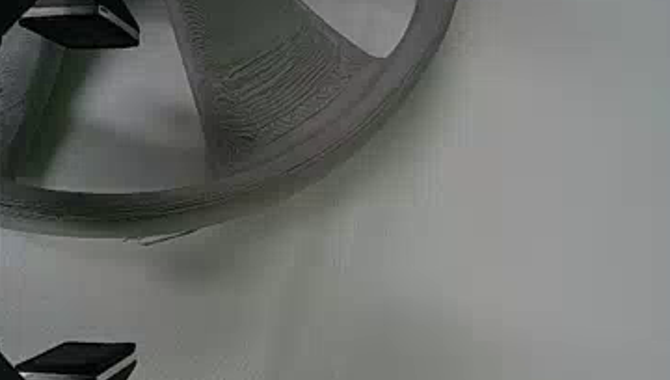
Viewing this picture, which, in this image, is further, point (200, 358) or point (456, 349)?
point (456, 349)

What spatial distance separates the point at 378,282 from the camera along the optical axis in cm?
20.2

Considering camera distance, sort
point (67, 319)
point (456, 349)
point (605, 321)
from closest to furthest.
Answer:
point (67, 319), point (456, 349), point (605, 321)

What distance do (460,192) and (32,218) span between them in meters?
0.19

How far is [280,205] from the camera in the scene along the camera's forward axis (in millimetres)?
194

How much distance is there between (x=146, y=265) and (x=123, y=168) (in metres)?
0.04

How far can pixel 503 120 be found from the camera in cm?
22.9

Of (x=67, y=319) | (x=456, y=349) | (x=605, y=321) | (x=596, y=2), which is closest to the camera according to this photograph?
(x=67, y=319)

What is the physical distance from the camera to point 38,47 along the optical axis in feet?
0.54

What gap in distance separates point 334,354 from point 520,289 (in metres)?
0.11

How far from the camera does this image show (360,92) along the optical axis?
0.572 feet

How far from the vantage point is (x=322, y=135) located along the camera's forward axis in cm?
16.2

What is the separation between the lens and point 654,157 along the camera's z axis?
25.0cm

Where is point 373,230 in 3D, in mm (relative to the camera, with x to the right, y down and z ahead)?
(19, 20, 204)

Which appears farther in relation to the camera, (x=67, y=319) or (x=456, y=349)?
(x=456, y=349)

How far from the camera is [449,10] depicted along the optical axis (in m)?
0.18

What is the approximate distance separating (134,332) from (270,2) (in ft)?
0.53

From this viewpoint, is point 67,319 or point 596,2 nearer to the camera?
point 67,319

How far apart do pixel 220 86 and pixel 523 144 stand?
168 mm

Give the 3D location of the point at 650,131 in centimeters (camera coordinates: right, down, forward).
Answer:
(19.9, -3.7, 25.2)

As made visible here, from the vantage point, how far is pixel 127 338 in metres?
0.17

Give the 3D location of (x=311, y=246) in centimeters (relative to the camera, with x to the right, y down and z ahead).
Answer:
(-1.1, 2.8, 19.6)

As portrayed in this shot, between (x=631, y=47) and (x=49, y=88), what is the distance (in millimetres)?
328
